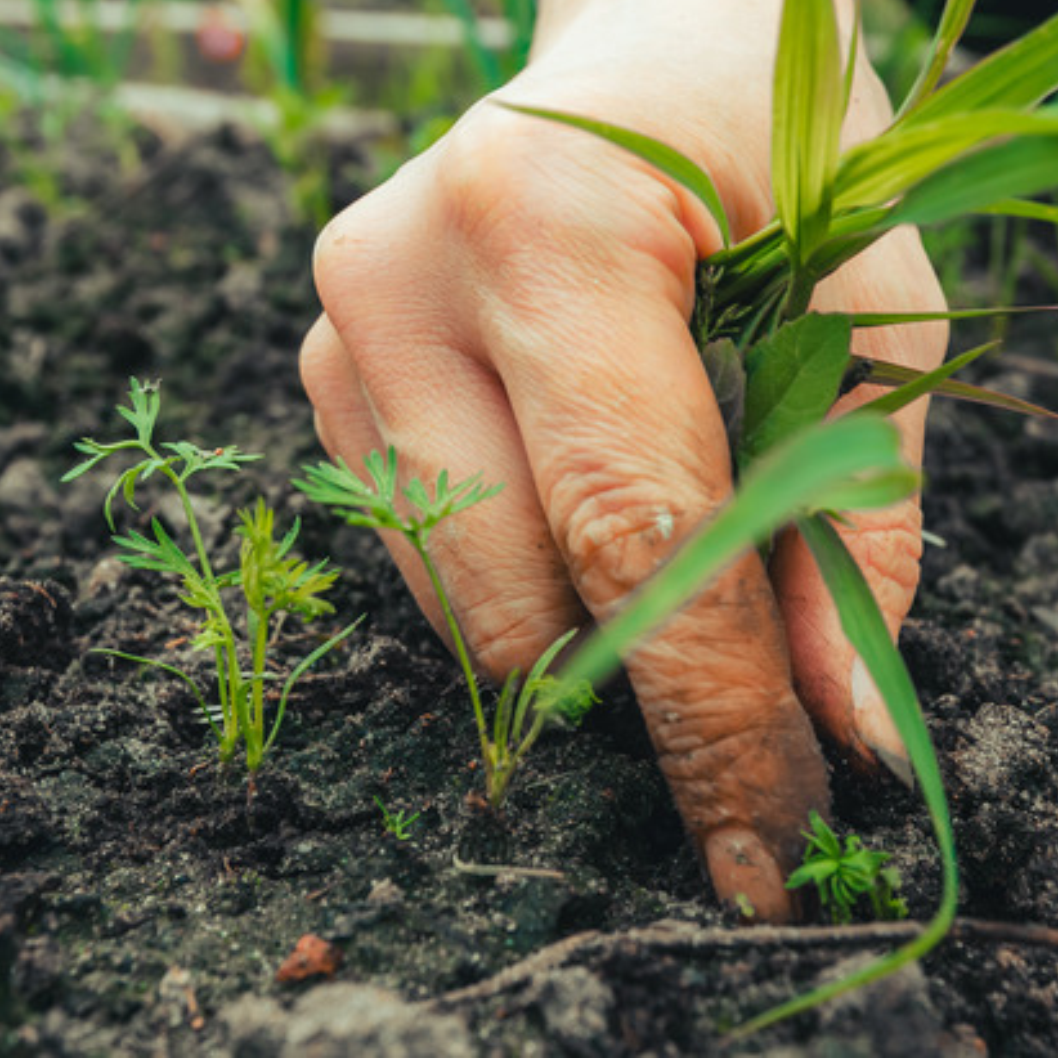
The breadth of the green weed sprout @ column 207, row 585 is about 31 mm.
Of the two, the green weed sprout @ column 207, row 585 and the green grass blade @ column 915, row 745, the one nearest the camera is the green grass blade.
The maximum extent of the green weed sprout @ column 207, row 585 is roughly 54 mm.
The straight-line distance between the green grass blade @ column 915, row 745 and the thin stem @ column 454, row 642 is 74 mm.
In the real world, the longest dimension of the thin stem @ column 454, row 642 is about 36 mm.
